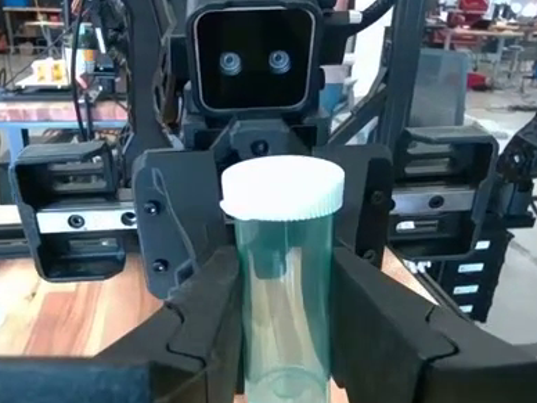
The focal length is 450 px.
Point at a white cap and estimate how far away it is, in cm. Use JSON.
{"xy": [280, 187], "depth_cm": 9.7}
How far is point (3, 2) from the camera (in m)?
4.234
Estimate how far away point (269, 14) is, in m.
0.160
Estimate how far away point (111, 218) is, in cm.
19.3
